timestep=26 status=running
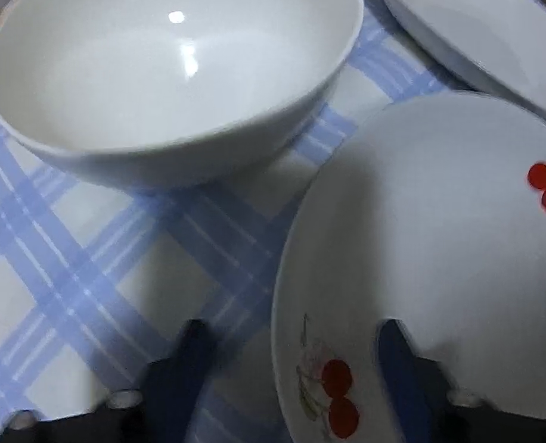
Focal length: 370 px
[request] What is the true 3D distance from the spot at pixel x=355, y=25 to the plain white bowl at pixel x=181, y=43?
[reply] about 9.9 centimetres
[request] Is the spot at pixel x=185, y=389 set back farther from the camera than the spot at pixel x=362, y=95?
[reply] no
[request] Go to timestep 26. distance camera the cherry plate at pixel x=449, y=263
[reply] about 14.2 centimetres
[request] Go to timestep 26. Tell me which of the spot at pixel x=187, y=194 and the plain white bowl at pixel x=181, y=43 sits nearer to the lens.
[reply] the spot at pixel x=187, y=194
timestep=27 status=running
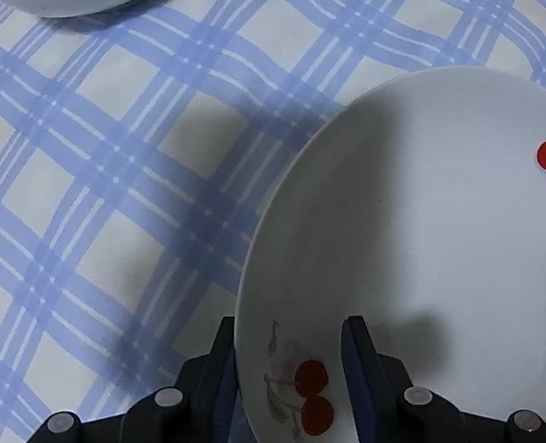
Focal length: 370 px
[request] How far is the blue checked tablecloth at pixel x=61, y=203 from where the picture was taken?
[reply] about 13.2 centimetres
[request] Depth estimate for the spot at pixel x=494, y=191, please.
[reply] about 13.3 centimetres
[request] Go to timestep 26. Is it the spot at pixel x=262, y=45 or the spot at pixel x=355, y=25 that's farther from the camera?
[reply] the spot at pixel x=262, y=45
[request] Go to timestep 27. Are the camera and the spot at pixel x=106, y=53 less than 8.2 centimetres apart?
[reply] no
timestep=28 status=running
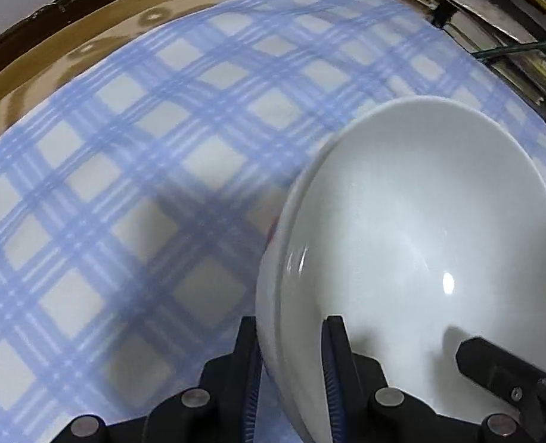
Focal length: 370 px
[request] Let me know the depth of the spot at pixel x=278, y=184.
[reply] about 21.7 centimetres
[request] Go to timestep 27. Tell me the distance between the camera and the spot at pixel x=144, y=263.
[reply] about 12.9 centimetres
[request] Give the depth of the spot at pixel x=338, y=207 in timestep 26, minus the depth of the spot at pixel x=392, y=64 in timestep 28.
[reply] -16.7 centimetres
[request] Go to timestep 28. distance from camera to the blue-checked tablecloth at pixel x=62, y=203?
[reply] about 19.3 centimetres
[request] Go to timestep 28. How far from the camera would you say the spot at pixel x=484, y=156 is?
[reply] about 13.5 centimetres
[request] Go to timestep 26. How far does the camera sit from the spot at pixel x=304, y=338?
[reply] about 11.4 centimetres
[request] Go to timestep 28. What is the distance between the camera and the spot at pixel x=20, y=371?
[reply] about 14.8 centimetres
